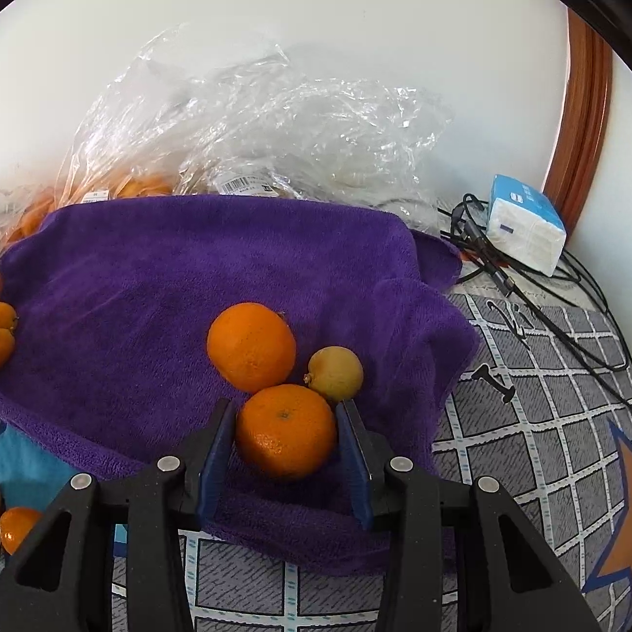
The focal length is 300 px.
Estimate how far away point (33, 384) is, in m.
0.141
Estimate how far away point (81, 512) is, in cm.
5.0
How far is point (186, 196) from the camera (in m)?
0.223
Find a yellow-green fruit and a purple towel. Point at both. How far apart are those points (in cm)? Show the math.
Yellow-green fruit: pixel (335, 376), depth ≈ 12.8 cm
Purple towel: pixel (119, 288), depth ≈ 19.6 cm
Difference across the image ≈ 15.3 cm
Depth difference = 19.6 − 12.8 = 6.8 cm
Straight-line distance = √(difference across the image² + depth difference²) = √(15.3² + 6.8²) = 16.7 cm
